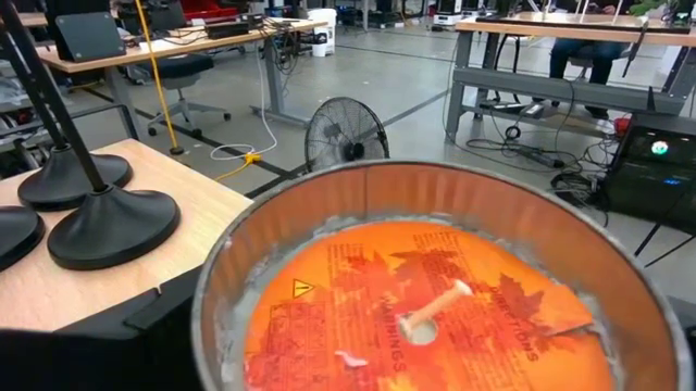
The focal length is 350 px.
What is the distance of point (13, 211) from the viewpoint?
0.211 metres

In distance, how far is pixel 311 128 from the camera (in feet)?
5.499

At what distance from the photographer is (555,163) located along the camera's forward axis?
2.278 metres

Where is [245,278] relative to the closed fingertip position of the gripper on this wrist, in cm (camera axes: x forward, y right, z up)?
(-2.8, -3.5, 0.0)

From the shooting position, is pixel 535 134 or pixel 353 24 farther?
pixel 353 24

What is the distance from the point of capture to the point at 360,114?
1.797 meters

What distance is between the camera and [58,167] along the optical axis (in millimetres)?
240

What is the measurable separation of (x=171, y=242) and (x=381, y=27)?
6.494 m

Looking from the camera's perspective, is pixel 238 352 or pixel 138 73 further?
pixel 138 73

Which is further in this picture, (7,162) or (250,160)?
(250,160)

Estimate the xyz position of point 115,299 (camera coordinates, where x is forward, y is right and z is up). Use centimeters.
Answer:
(16.8, -11.3, -4.9)

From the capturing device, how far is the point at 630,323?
67mm

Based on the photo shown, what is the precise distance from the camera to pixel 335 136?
1752mm

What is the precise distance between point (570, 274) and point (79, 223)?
9.27 inches

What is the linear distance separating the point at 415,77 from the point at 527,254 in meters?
4.132

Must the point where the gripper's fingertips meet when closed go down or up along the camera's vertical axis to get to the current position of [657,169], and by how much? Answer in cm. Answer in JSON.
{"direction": "up", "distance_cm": 15.9}

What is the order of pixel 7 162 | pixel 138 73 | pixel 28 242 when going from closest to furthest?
pixel 28 242
pixel 7 162
pixel 138 73

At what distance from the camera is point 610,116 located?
233.0 centimetres

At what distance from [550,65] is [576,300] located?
3471mm

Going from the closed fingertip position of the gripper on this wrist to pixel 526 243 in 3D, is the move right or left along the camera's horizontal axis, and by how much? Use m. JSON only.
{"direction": "right", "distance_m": 0.033}

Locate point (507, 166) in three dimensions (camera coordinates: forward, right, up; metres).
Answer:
(2.316, 1.039, 0.210)

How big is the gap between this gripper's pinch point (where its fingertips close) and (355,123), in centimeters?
173.1

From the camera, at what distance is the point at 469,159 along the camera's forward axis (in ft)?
7.897

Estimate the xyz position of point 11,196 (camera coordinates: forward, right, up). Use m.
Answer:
(0.247, -0.240, 0.002)

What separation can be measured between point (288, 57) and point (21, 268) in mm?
3131

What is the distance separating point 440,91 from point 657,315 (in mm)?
3717

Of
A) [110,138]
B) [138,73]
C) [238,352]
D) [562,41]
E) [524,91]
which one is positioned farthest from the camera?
[138,73]
